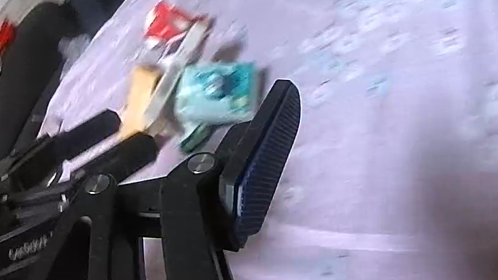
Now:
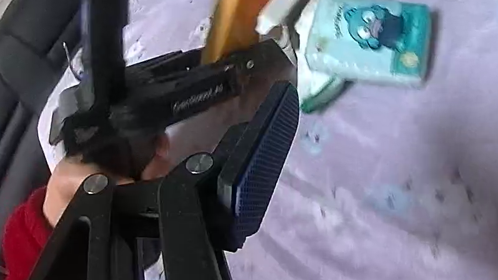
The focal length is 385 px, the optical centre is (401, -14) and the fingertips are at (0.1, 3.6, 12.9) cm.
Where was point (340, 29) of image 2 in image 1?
[195, 89]
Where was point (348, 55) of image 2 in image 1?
[201, 106]
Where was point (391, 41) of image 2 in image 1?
[230, 91]
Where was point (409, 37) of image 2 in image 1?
[241, 85]
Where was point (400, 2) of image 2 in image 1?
[237, 64]
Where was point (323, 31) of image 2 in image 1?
[185, 93]
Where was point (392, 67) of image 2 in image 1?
[230, 108]
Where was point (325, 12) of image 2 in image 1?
[186, 80]
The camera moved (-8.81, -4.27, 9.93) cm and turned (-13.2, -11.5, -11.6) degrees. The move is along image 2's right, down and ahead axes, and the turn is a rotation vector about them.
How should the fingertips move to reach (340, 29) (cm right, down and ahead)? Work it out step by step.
Same point in image 1: (195, 89)
Lens distortion: too large to triangulate
Depth by eye: about 24.4 cm
Right of the camera = (x - centre x) * depth / focal length = (340 - 401) * 24.4 / 385 = -3.9 cm
Down from the camera = (y - centre y) * depth / focal length = (29 - (-14)) * 24.4 / 385 = 2.7 cm
From the fingertips = (right, down, depth) - fingertips = (-3.9, 2.7, 24.4) - (0.1, 3.6, 12.9) = (-4.0, -0.9, 11.5) cm
Between the fingers? no
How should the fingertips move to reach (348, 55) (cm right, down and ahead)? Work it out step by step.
Same point in image 1: (201, 106)
Lens distortion: too large to triangulate
Depth by eye: about 23.6 cm
Right of the camera = (x - centre x) * depth / focal length = (348 - 401) * 23.6 / 385 = -3.2 cm
Down from the camera = (y - centre y) * depth / focal length = (55 - (-14)) * 23.6 / 385 = 4.2 cm
From the fingertips = (right, down, depth) - fingertips = (-3.2, 4.2, 23.6) - (0.1, 3.6, 12.9) = (-3.3, 0.6, 10.7) cm
Between the fingers? no
